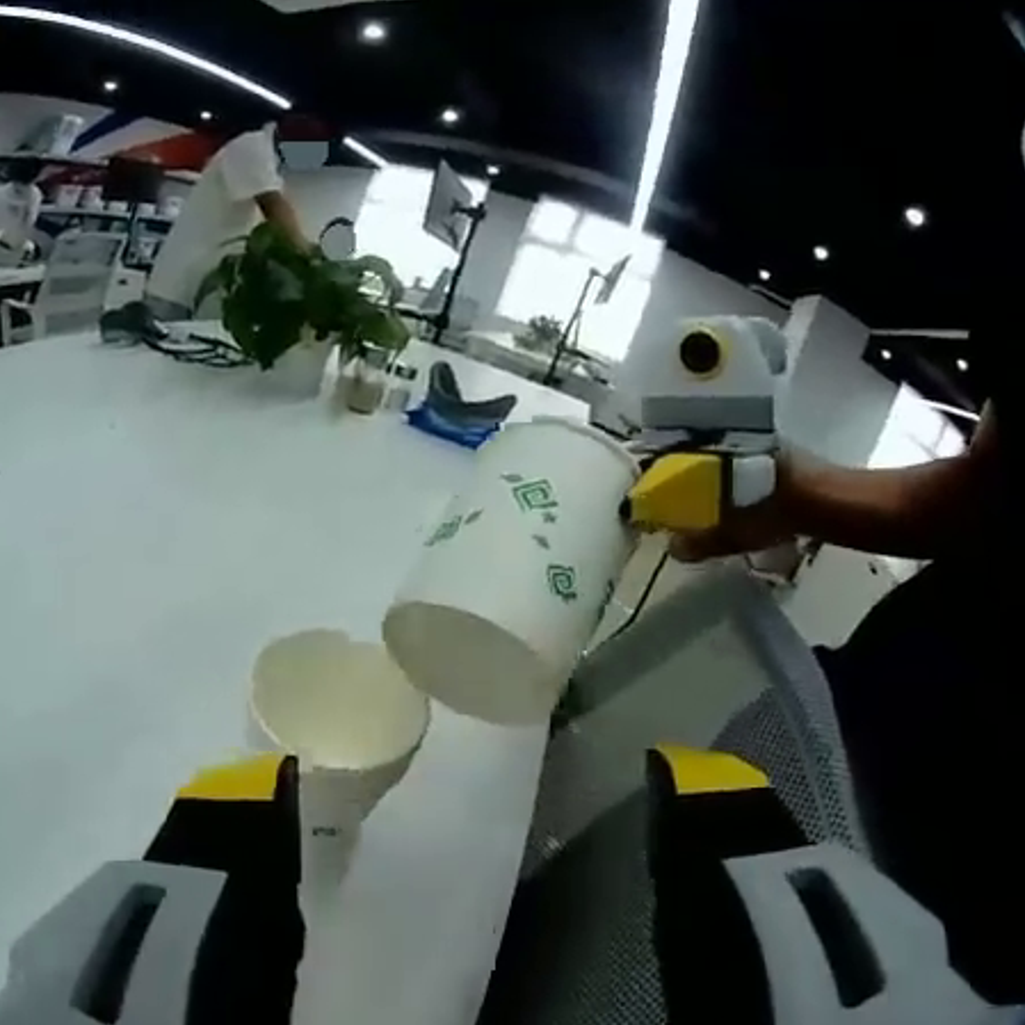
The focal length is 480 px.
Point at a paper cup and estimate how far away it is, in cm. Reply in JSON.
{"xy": [496, 610], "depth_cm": 11.6}
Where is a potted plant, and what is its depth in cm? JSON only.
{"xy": [293, 302], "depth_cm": 67.8}
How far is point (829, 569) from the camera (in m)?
2.385
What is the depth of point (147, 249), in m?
3.762
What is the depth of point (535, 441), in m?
0.151
